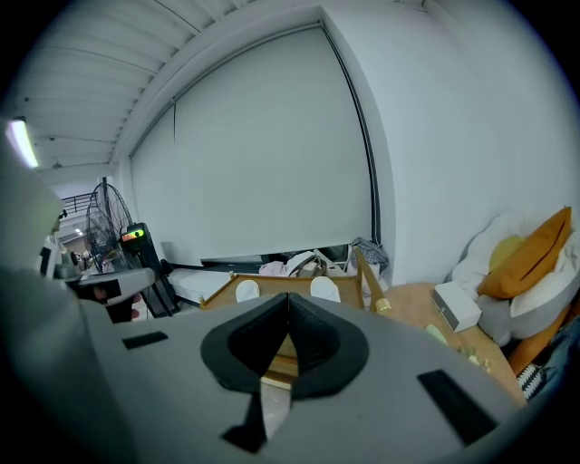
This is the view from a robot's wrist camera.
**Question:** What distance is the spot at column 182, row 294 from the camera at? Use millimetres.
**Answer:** Around 1387 mm.

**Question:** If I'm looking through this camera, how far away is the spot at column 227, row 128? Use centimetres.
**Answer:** Around 89.3 cm.

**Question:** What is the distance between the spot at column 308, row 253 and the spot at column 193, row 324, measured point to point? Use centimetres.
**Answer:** Around 94.4 cm.

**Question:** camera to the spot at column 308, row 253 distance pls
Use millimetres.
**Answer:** Around 973 mm.

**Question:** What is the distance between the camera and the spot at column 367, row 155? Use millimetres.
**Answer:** Around 762 mm.

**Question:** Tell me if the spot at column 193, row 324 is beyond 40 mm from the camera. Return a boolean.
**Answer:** True

